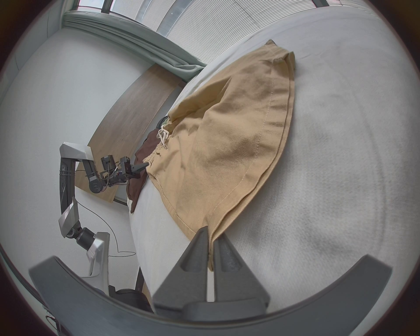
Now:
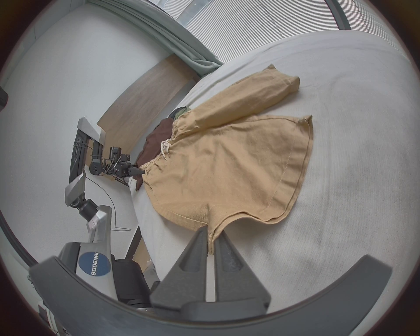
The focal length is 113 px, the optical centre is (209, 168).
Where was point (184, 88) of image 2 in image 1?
[171, 96]
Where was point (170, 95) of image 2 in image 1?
[157, 105]
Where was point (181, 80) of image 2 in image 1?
[166, 88]
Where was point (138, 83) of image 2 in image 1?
[123, 98]
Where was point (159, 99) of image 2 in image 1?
[147, 111]
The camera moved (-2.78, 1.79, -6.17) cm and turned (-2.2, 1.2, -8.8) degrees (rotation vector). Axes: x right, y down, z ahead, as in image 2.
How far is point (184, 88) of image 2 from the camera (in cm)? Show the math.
Match in image 1: (171, 96)
Lens distortion: too large to triangulate
Depth by eye: about 110.3 cm
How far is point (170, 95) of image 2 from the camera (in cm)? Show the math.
Match in image 1: (157, 105)
Lens distortion: too large to triangulate
Depth by eye: about 101.6 cm
